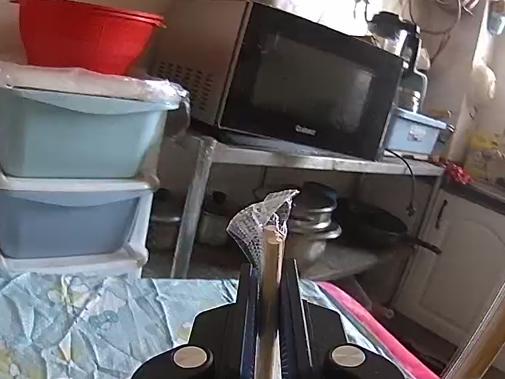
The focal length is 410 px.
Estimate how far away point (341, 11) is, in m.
1.426
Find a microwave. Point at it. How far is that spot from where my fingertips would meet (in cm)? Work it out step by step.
Where the fingertips would meet: pixel (259, 288), depth ≈ 13.1 cm
Microwave: pixel (259, 69), depth ≈ 78.0 cm
Ahead = object depth − fingertip depth = 78.0 − 13.1 = 64.9 cm
Right of the fingertips ≈ -0.1 cm
Down from the fingertips ≈ -25.0 cm
Straight-line distance = √(ahead² + right² + down²) = √(64.9² + (-0.1)² + (-25.0)²) = 69.5 cm
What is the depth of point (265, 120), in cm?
81.6
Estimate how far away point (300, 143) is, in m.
0.858
